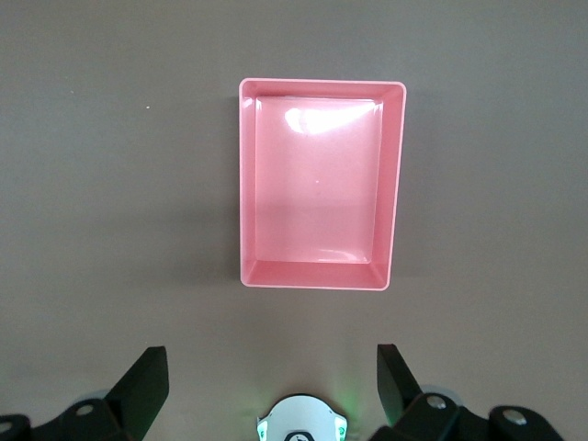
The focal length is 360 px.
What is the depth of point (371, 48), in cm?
58.5
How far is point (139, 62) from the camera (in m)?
0.598
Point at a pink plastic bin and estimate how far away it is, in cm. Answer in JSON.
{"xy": [322, 141], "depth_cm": 62.1}
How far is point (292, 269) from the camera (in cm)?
64.1
